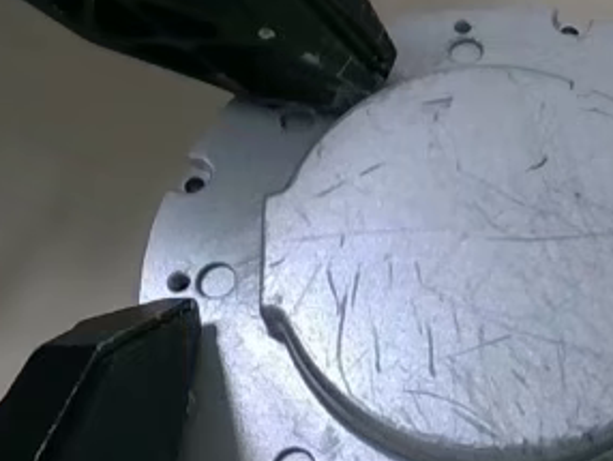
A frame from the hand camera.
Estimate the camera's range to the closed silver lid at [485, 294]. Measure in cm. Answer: 9.5cm.
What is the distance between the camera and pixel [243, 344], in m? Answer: 0.102m.
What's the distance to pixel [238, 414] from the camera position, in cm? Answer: 9.7cm.
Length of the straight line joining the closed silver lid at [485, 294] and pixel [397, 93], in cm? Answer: 3.0cm.
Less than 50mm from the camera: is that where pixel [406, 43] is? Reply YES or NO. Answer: NO.
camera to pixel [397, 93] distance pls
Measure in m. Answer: 0.109m.
